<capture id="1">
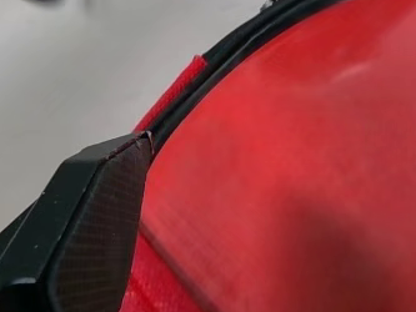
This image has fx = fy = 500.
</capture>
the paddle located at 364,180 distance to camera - 13.2 cm
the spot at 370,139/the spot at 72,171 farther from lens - the spot at 370,139
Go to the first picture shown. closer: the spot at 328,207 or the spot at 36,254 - the spot at 36,254
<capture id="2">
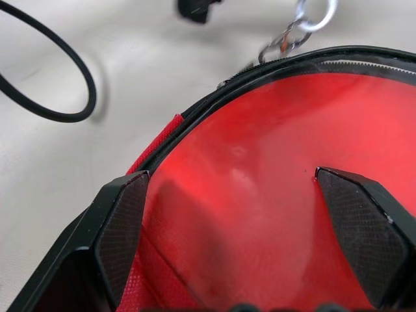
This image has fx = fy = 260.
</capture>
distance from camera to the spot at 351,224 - 7.9 cm
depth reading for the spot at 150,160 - 11.4 cm
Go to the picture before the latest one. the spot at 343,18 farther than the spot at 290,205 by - 2.7 cm
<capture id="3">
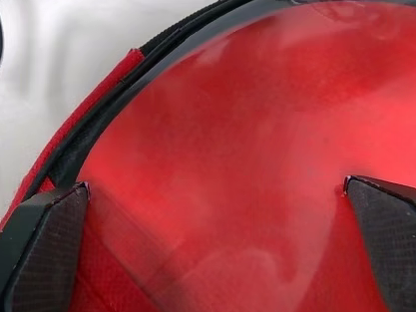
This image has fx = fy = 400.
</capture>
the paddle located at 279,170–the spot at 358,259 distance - 2.9 cm
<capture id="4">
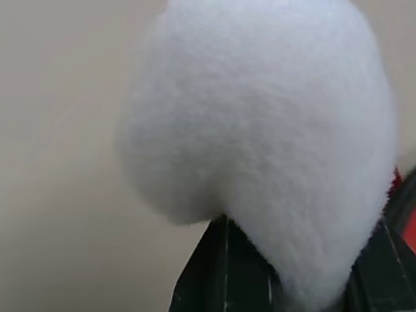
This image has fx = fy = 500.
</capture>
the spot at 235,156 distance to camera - 6.6 cm
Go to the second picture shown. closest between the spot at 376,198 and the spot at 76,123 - the spot at 376,198
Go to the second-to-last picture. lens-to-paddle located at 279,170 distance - 10.8 cm
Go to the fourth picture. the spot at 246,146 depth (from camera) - 6.5 cm
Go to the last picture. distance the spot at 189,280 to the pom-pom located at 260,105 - 2.5 cm
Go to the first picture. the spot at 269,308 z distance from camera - 12.9 cm
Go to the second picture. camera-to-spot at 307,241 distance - 9.6 cm
